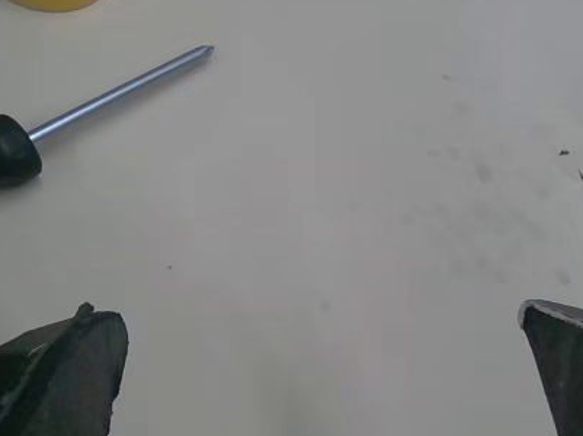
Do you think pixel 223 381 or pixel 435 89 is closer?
pixel 223 381

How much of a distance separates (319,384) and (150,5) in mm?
139

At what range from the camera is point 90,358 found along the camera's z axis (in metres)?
0.08

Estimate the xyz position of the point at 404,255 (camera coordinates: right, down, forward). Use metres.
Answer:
(0.037, 0.012, 0.186)

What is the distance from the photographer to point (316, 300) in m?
0.17

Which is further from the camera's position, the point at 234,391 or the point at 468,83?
the point at 468,83

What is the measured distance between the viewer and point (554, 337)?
87 mm

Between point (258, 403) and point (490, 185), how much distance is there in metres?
0.12

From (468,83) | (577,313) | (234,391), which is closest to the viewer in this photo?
(577,313)

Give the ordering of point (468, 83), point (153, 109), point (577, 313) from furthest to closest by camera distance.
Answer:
point (468, 83), point (153, 109), point (577, 313)

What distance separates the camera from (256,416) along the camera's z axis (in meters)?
0.15

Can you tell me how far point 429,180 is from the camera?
7.93 inches

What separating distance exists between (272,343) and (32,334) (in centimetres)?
9.2

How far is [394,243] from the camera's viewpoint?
187 mm

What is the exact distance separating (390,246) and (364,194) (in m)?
0.02

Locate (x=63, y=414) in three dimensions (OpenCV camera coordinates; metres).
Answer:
(-0.028, 0.024, 0.069)

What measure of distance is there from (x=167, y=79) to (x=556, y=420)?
153 millimetres

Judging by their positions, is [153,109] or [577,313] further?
[153,109]

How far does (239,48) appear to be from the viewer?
0.20 meters

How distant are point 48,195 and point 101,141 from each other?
0.91 inches

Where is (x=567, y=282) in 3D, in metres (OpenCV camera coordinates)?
(0.096, 0.023, 0.197)

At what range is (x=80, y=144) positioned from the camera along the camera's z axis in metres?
0.17

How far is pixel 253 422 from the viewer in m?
0.15
